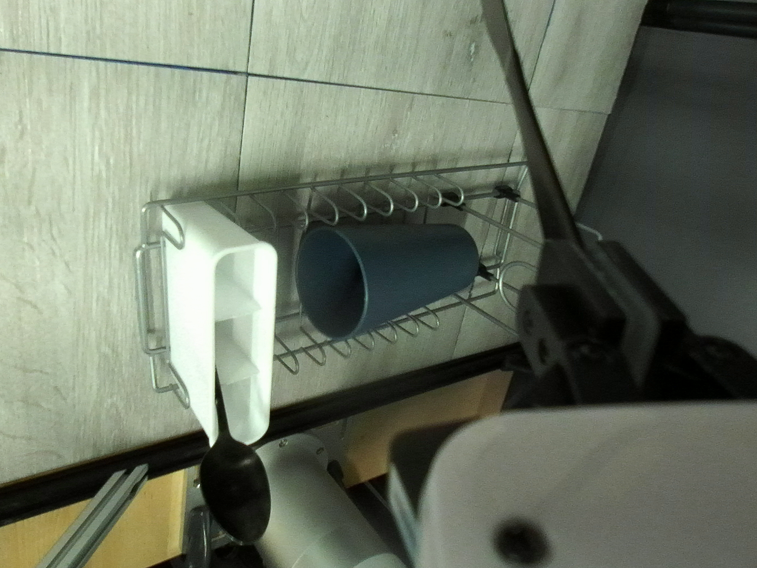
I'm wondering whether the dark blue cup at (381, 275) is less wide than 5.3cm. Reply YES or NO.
NO
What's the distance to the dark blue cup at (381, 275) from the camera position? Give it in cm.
42.3cm or so.
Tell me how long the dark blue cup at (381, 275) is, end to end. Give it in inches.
Roughly 6.2in.
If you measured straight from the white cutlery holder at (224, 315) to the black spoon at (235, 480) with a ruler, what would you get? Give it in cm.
The distance is about 10.1cm.
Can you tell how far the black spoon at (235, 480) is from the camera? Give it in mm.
The camera is 346mm from the black spoon at (235, 480).
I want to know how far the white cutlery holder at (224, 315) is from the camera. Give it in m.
It's about 0.353m away.
